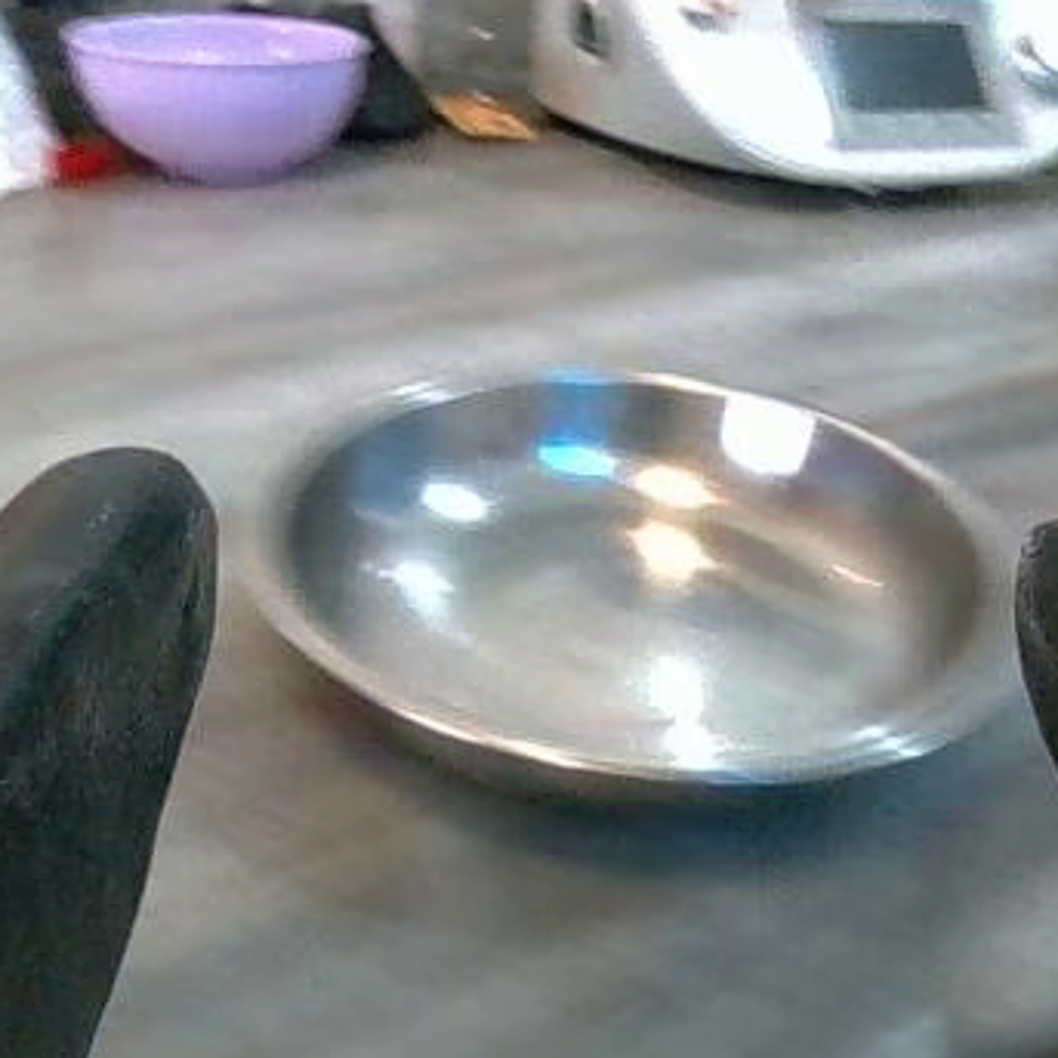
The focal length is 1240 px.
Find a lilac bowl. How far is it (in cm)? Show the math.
Position in the image: (208, 87)
Opposite edges: (84, 98), (359, 98)
Span in pixels = 359 − 84 = 275 px
Actual span ≈ 13.0 cm
Depth = focal length × actual span ÷ span in pixels = 1240 × 13.0 ÷ 275 = 58.6 cm
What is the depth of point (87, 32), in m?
0.610
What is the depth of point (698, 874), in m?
0.224
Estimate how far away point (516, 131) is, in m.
0.725
